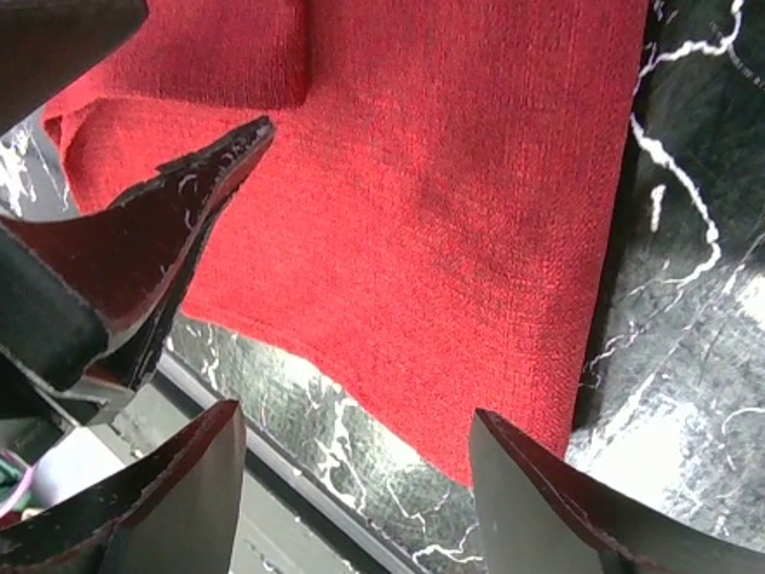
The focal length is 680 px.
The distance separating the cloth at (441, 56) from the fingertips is 8.8 cm.
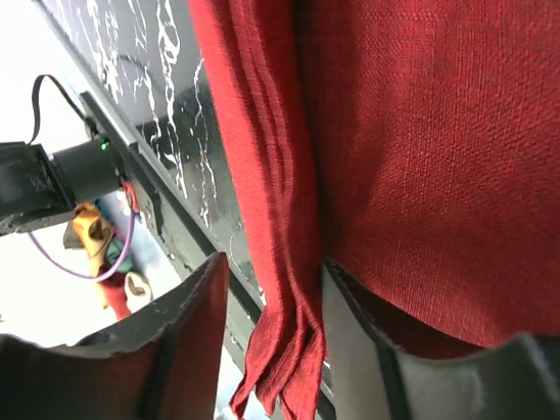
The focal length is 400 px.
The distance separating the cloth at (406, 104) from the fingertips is 7.2 cm.
